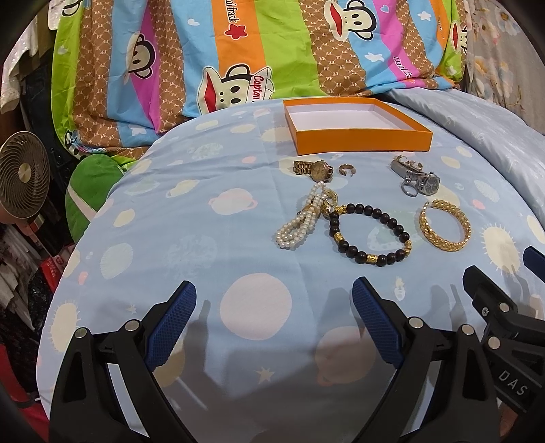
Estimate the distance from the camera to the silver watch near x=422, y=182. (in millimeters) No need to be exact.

Close to 175 millimeters.

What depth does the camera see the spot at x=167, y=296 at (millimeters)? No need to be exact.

Roughly 138 millimeters.

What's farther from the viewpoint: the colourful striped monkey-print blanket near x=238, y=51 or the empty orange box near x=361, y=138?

The colourful striped monkey-print blanket lies farther out.

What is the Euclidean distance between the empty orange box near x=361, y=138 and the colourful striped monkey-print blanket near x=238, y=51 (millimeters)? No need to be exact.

About 476 millimeters.

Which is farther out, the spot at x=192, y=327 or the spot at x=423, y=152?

The spot at x=423, y=152 is the farther one.

